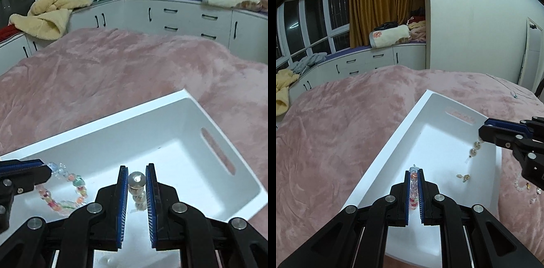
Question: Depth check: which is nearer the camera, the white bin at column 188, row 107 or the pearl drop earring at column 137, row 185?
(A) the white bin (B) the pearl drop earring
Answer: B

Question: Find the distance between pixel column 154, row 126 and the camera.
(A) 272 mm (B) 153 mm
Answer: A

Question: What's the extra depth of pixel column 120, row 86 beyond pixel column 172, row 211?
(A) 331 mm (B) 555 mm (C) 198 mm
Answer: A

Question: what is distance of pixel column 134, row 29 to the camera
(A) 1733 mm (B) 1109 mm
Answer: A

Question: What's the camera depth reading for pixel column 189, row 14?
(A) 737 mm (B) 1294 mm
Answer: B

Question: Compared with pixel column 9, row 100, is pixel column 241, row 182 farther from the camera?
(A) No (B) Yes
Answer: A

